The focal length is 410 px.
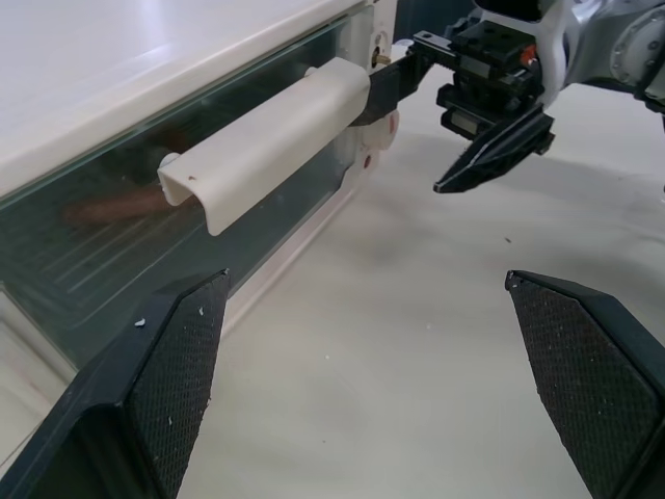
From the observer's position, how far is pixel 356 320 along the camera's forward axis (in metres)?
0.30

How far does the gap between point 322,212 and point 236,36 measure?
0.569 ft

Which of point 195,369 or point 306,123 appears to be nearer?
point 195,369

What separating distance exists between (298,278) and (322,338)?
0.06 metres

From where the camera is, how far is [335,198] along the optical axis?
346 millimetres

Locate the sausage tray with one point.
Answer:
(95, 222)

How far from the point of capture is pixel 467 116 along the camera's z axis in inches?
9.82

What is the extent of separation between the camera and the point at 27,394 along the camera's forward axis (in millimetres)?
173

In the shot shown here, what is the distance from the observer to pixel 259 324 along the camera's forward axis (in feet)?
0.95

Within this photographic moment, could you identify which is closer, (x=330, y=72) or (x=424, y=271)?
(x=330, y=72)

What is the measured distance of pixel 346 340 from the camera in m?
0.28

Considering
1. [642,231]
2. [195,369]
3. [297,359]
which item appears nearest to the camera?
[195,369]

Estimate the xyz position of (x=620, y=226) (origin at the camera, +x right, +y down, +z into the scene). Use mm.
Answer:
(265, -23, 375)

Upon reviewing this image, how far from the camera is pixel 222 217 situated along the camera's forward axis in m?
0.17

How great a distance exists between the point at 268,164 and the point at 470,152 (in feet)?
0.33

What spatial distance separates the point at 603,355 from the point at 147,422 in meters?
0.07

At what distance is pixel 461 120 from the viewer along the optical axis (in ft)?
0.83

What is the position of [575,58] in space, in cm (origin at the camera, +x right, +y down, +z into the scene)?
(15.4, -12.3, 25.8)
